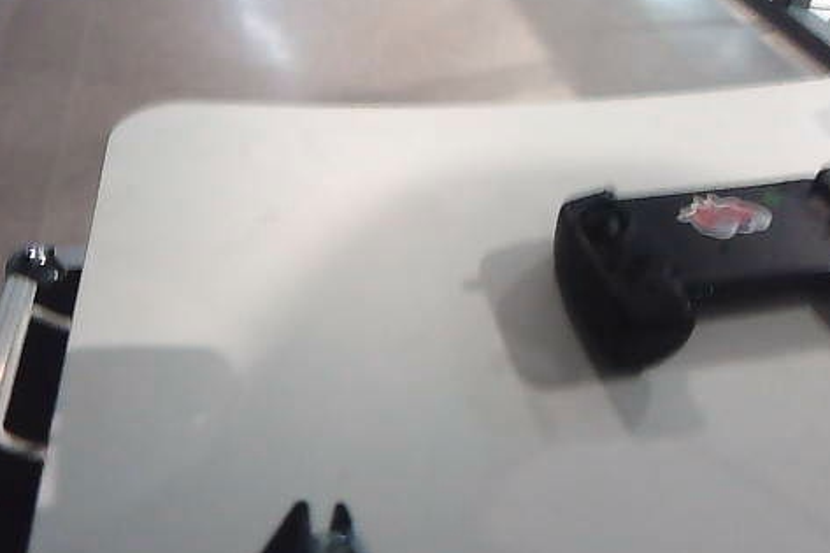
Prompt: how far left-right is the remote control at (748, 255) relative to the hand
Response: Right by 20.0 centimeters.

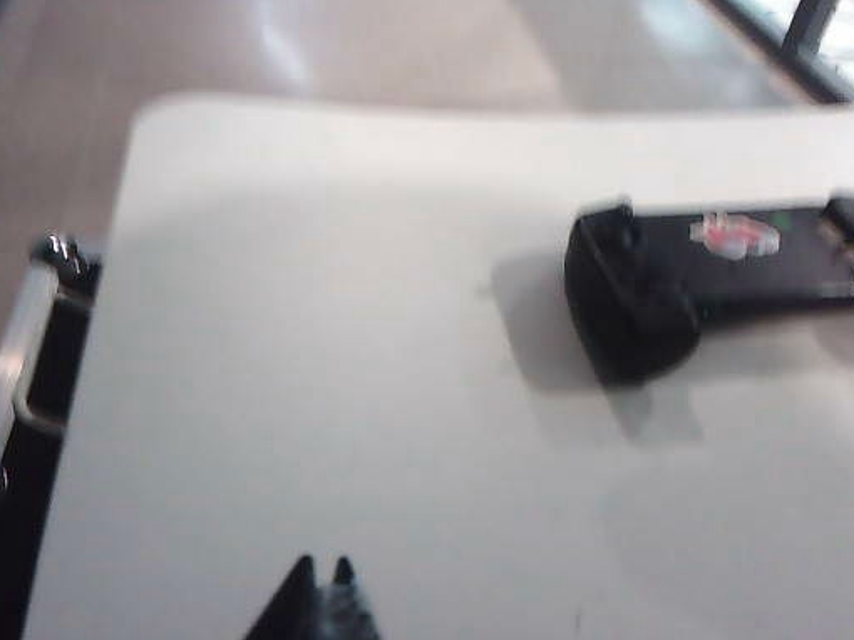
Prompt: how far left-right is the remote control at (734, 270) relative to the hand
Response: Right by 19.6 centimeters.

